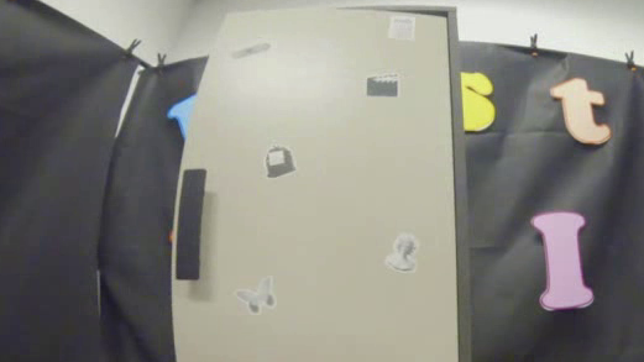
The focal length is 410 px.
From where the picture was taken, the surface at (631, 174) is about 37.0 inches away.
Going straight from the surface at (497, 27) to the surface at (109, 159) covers 54.5 inches.
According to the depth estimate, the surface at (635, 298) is 31.7 inches from the camera.
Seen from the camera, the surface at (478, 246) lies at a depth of 39.2 inches.
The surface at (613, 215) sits 36.0 inches from the camera.
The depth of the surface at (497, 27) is 49.7 inches.
